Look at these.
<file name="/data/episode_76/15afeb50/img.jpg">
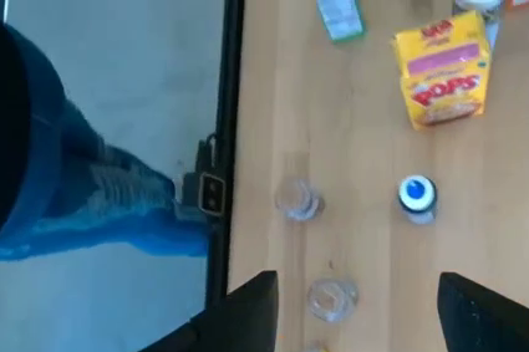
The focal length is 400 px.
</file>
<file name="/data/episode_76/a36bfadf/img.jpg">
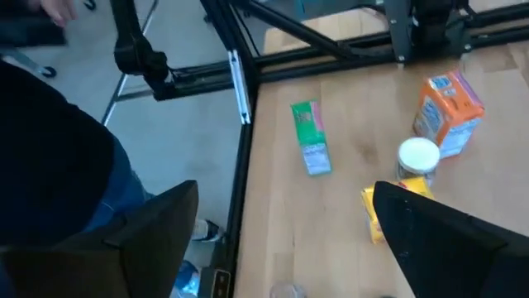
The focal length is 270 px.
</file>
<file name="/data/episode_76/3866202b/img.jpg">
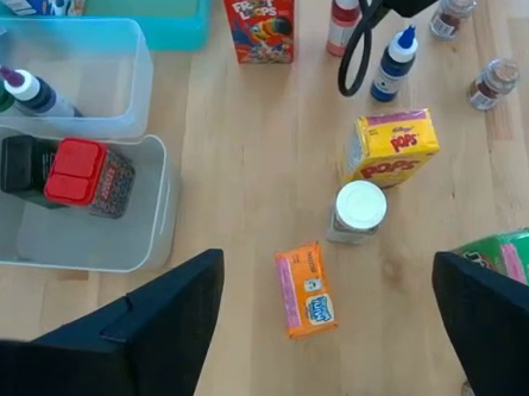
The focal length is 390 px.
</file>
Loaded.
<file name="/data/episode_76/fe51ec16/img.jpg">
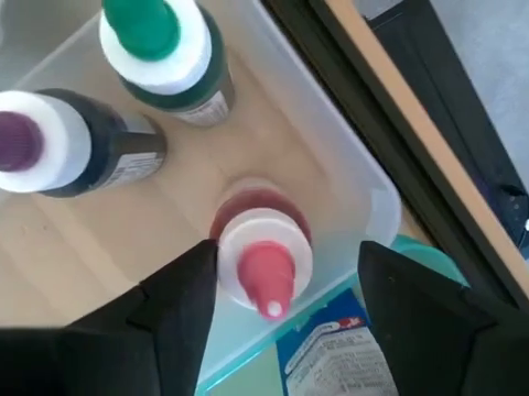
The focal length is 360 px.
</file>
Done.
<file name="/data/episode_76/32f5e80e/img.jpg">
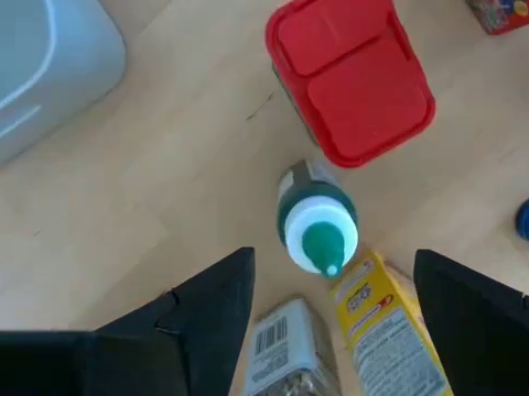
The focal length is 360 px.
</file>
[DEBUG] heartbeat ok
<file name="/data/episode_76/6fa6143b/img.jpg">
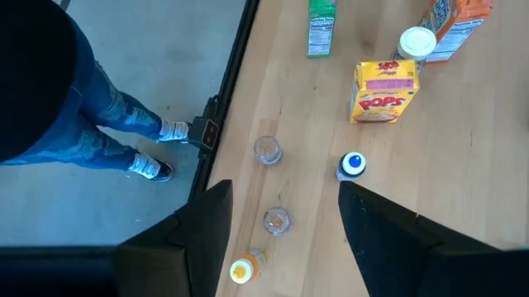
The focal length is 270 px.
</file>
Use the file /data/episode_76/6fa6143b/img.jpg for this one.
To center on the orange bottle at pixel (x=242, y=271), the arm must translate left.
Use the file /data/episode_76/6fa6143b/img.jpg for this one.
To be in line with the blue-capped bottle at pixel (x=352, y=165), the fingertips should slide 10.1 centimetres to the right.
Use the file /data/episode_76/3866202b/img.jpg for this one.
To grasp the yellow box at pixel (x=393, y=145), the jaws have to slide right.
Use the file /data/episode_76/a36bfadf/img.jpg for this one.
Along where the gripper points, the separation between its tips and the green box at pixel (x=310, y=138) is 26.0 centimetres.
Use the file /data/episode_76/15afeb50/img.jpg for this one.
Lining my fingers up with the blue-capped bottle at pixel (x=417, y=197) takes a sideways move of 6.6 centimetres to the right.
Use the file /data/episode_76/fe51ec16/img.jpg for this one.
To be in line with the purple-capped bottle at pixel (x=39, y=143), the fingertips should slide 6.7 centimetres to the left.
